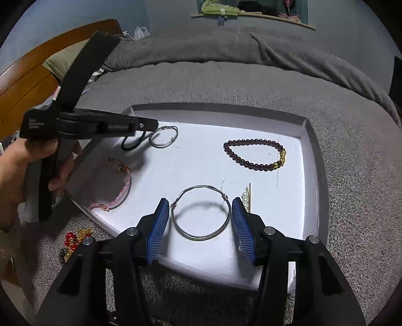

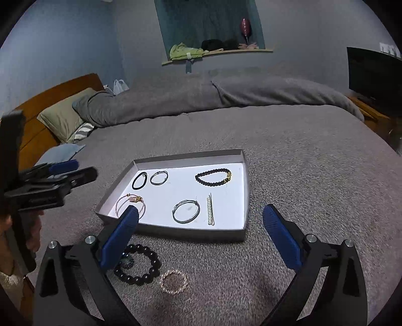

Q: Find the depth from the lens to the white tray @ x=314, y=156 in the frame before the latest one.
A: 13.3 cm
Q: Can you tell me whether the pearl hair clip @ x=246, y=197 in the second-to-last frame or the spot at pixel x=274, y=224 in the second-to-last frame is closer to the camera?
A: the spot at pixel x=274, y=224 in the second-to-last frame
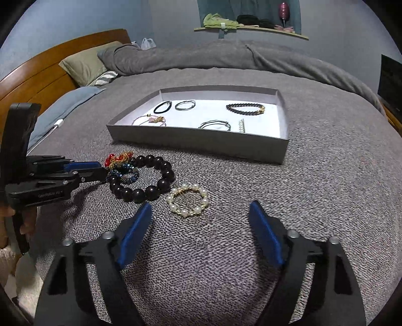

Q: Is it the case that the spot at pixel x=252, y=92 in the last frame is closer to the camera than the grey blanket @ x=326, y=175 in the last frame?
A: no
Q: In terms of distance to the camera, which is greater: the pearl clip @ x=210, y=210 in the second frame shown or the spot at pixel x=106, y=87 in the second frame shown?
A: the spot at pixel x=106, y=87 in the second frame shown
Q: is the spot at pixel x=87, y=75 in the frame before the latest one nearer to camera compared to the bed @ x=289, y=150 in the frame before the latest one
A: no
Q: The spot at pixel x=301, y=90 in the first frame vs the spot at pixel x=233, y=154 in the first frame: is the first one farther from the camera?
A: yes
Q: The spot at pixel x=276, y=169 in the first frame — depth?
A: 15.7 cm
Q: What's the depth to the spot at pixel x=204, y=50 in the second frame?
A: 179.3 cm
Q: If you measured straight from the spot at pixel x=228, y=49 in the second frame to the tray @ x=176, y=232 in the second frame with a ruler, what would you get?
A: 242.0 cm
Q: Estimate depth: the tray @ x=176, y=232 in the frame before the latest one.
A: 20.8 cm
